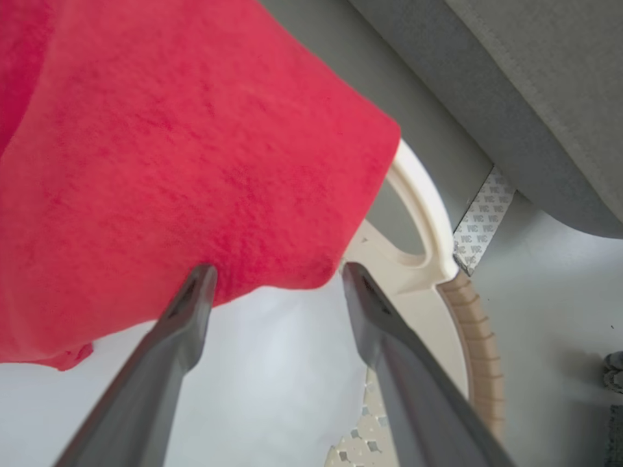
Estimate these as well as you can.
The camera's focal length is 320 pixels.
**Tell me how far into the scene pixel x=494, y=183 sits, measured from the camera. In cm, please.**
38.6

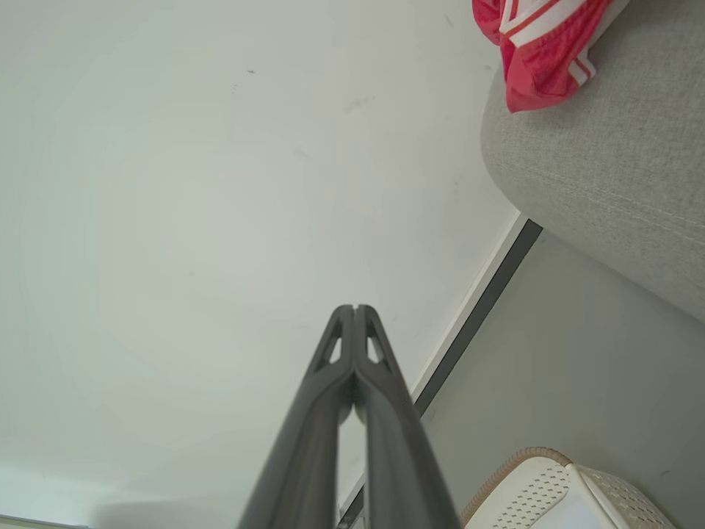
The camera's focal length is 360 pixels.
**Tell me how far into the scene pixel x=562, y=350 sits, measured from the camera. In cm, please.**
59.2

